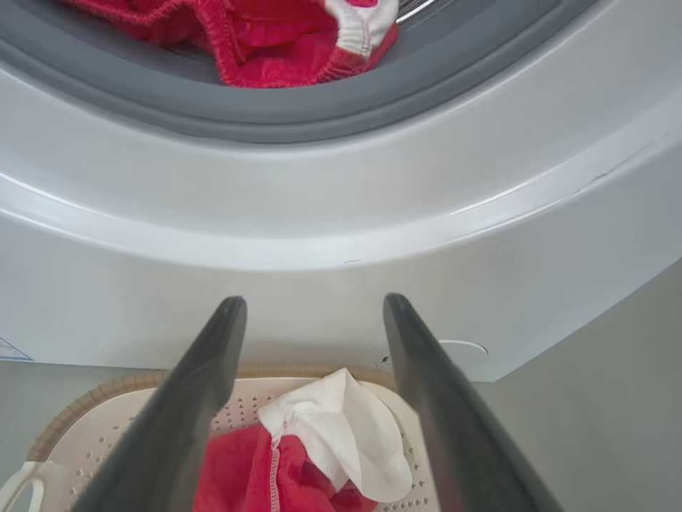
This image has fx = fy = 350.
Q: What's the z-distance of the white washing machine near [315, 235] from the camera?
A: Around 23.3 centimeters.
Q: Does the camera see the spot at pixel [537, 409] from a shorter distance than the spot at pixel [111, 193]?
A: Nope.
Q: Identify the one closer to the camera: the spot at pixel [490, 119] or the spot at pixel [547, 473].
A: The spot at pixel [490, 119], I think.
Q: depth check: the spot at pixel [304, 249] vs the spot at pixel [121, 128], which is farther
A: Probably the spot at pixel [304, 249].
